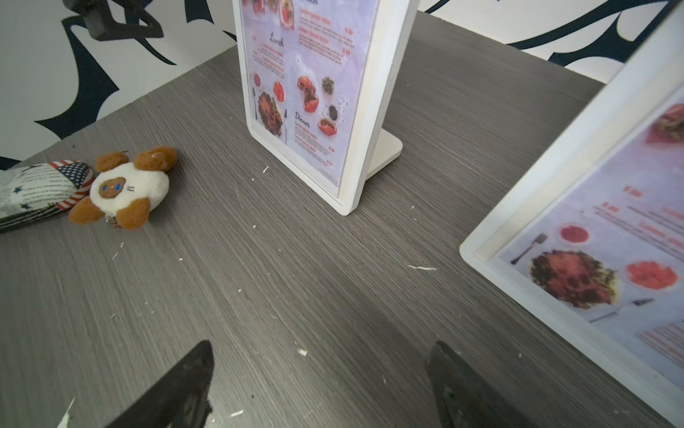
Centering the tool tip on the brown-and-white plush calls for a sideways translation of 0.192m to the left.
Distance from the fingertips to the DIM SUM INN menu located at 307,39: 0.192m.
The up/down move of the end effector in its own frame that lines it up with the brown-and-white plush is 0.008m up.
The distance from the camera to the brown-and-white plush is 0.227m.
